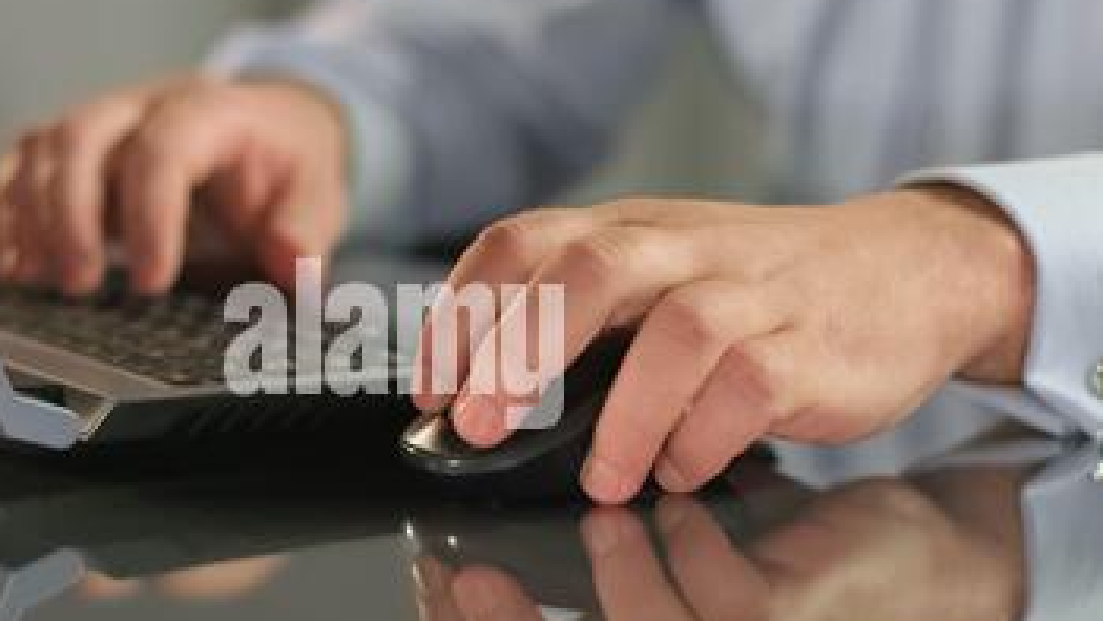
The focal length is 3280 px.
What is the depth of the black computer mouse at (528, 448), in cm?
78.4
